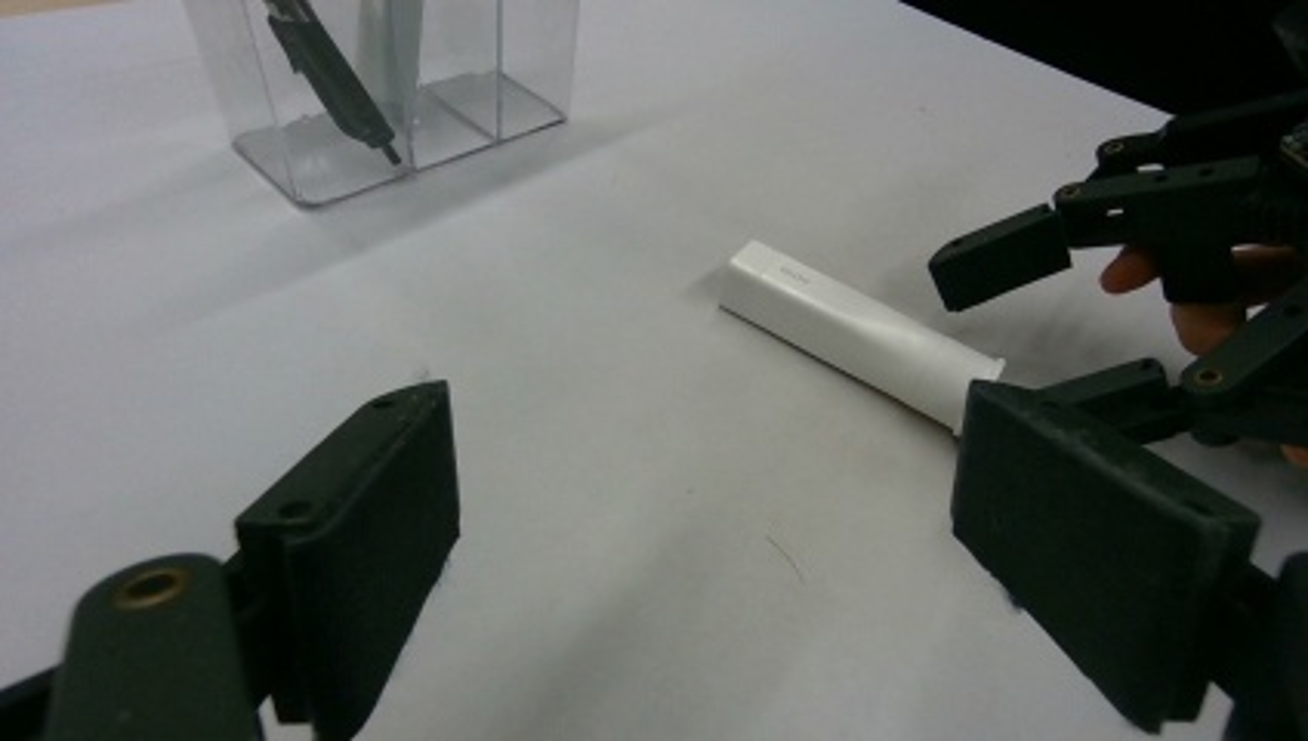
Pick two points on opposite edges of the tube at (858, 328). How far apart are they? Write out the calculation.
Real size ≈ 2.4 cm
Edge pixels: (839, 368), (873, 299)
Apparent size = √((873 - 839)² + (368 - 299)²) = 77 px
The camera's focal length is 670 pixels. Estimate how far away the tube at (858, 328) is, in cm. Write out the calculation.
Depth = focal length · real size / apparent size = 670 · 2.4 / 77 = 20.9 cm
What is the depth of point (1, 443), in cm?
15.9
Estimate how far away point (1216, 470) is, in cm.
21.9
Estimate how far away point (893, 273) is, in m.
0.265
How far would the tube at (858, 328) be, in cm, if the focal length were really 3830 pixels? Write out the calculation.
Depth = focal length · real size / apparent size = 3830 · 2.4 / 77 = 119.4 cm
